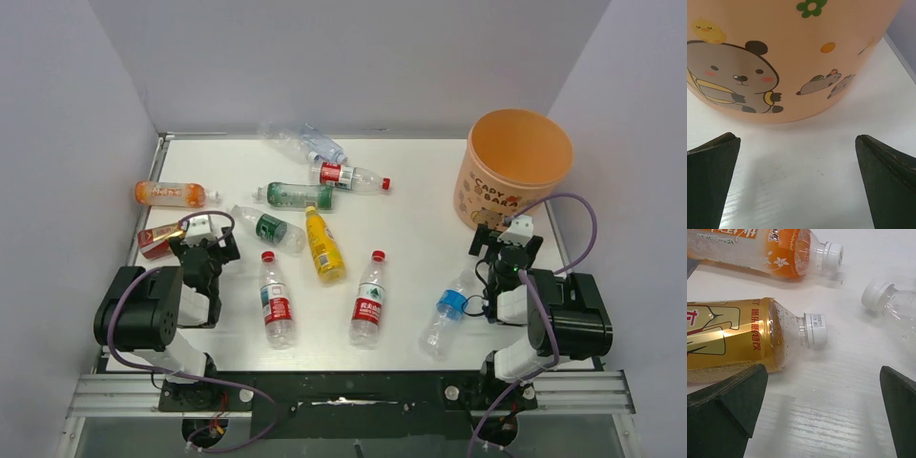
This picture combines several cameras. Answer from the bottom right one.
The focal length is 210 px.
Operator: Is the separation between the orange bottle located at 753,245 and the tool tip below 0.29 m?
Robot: yes
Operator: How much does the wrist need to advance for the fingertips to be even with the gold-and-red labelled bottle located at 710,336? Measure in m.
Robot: around 0.017 m
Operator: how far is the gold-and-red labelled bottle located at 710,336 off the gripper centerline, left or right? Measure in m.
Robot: 0.082 m to the left
